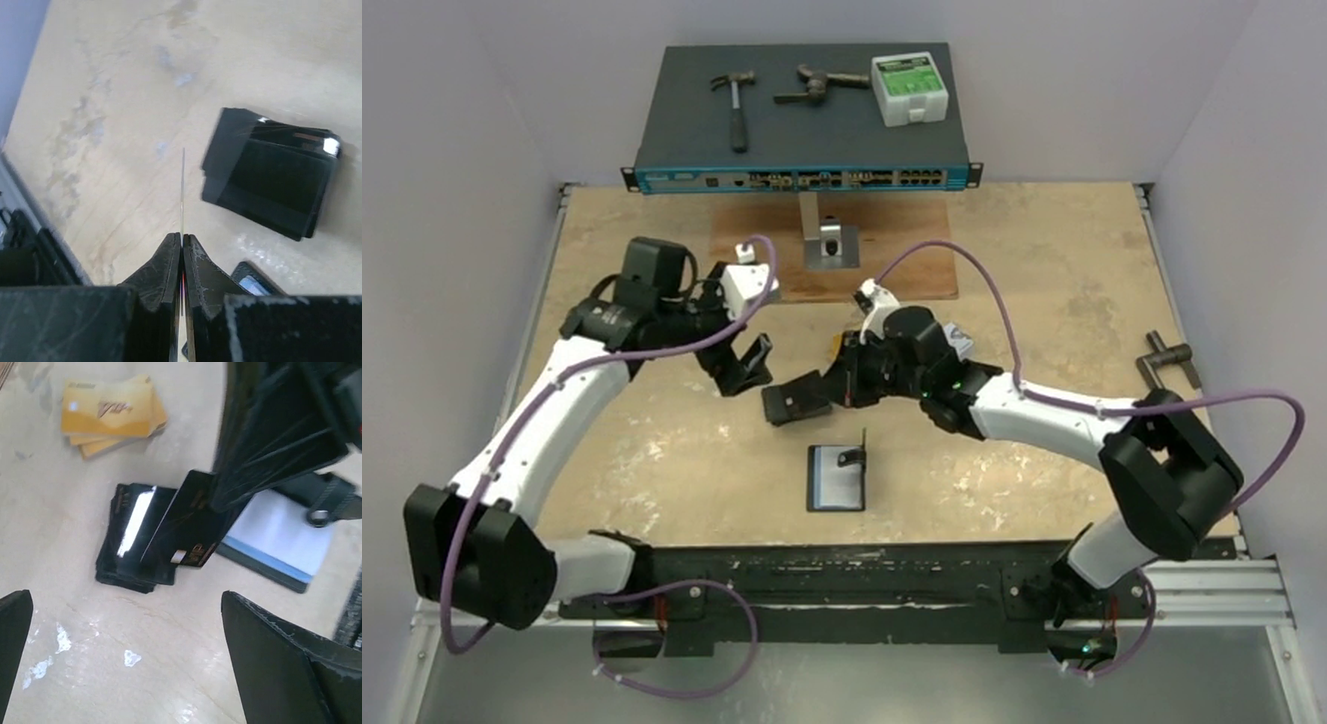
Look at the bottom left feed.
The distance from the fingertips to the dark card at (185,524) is 9.9 cm.
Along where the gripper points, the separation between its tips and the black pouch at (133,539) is 12.7 cm.
